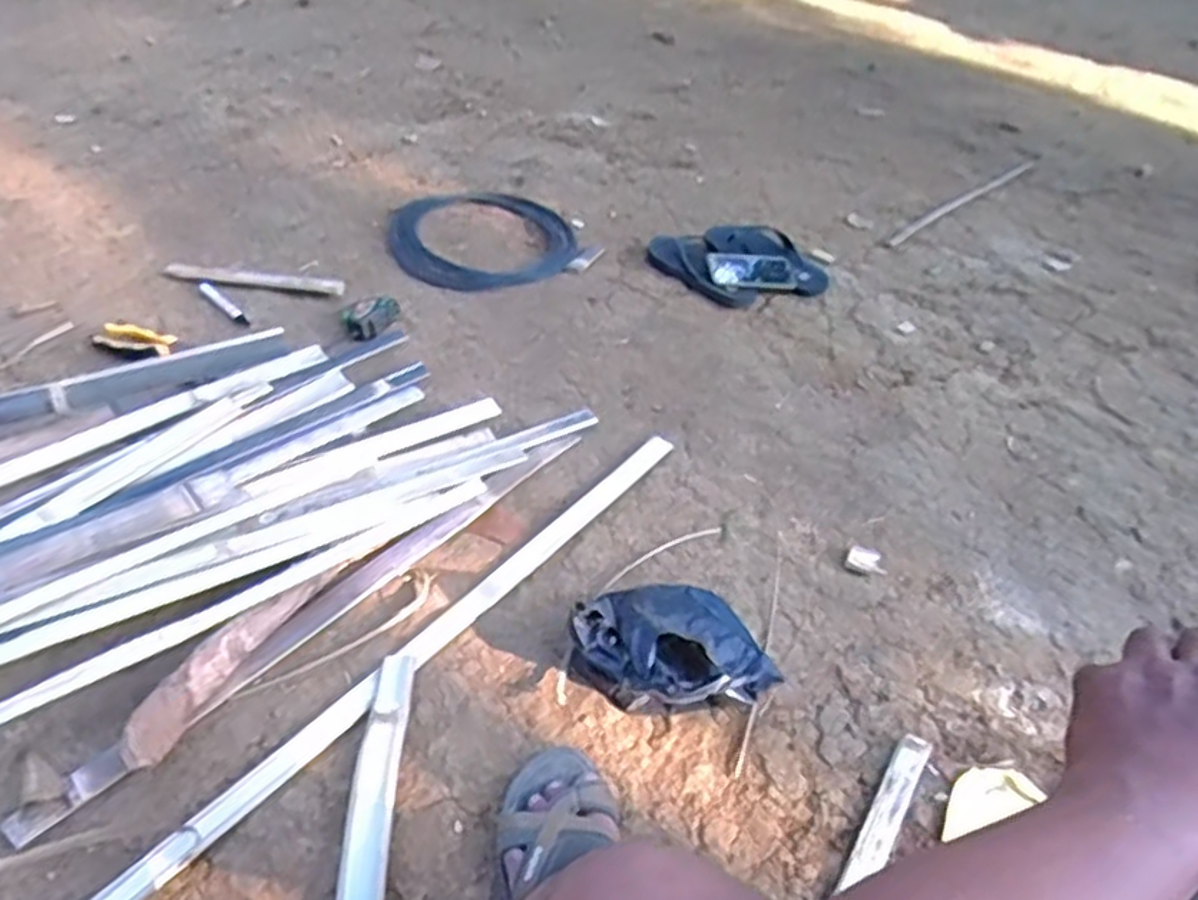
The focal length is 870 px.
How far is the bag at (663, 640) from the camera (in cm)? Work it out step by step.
Edge pixels: (571, 666), (762, 648)
True span ≈ 20.5 cm
Apparent span = √((762 - 571)² + (666 - 648)²) = 192 px
Distance = focal length · true span / apparent span = 870 · 20.5 / 192 = 92.9 cm
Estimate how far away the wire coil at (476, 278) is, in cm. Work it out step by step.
Edge pixels: (388, 248), (575, 235)
True span ≈ 35.7 cm
Apparent span = √((575 - 388)² + (248 - 235)²) = 187 px
Distance = focal length · true span / apparent span = 870 · 35.7 / 187 = 166.1 cm
